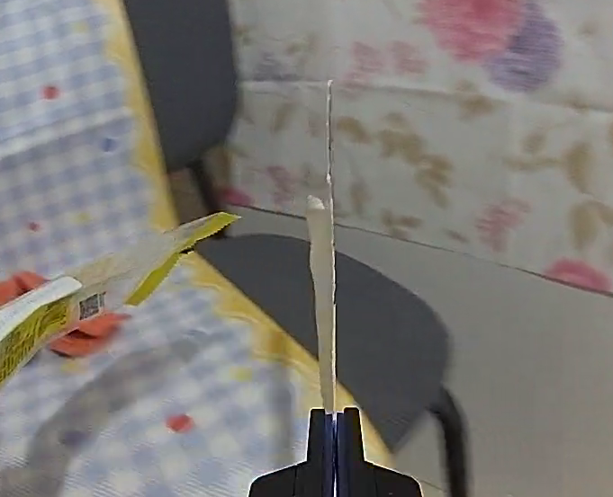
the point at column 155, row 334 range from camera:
423 millimeters
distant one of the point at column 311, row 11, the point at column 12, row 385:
the point at column 311, row 11
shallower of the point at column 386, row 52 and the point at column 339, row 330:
the point at column 339, row 330
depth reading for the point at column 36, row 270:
548 millimeters
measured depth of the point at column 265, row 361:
368 millimeters
